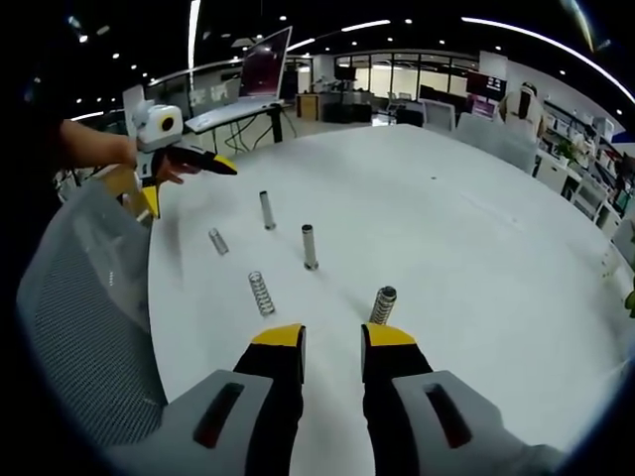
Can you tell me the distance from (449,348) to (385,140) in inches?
27.42

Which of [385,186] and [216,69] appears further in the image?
[216,69]

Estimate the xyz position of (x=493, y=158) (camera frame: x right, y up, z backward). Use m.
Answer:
(0.734, 0.335, -0.663)

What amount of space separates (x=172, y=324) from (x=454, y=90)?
6.24 m

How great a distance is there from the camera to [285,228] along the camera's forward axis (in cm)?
30.1

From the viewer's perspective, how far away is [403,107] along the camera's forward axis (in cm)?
412.4

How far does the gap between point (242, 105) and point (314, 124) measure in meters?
4.32

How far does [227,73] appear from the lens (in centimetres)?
371.2

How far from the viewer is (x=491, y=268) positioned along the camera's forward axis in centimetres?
22.5

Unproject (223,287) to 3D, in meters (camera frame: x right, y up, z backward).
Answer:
(-0.119, -0.061, -0.220)

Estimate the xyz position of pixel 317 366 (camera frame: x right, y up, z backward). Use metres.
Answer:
(-0.008, -0.113, -0.155)

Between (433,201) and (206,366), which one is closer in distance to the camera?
(206,366)

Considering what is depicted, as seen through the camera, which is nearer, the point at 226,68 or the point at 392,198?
the point at 392,198

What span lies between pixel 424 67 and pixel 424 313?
6420mm

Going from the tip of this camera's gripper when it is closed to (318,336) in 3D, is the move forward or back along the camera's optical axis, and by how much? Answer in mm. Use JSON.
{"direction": "forward", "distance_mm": 52}

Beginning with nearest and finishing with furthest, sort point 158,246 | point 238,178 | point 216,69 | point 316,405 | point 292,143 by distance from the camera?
1. point 316,405
2. point 158,246
3. point 238,178
4. point 292,143
5. point 216,69

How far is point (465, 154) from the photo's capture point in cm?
63.7

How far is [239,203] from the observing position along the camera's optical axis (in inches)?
14.18

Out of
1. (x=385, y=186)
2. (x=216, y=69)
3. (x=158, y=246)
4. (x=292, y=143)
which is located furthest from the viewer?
(x=216, y=69)

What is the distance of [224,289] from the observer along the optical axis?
218 millimetres

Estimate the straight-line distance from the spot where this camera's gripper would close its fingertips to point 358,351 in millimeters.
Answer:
63

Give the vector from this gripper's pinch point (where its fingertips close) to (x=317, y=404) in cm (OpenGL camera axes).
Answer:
(-1.1, -7.4, -0.2)

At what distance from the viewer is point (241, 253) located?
10.33 inches

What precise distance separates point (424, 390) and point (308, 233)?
173 millimetres

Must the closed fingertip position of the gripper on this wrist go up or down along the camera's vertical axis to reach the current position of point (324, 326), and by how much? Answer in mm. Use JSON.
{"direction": "down", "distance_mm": 25}

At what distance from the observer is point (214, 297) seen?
0.680ft

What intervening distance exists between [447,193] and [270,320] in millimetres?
401
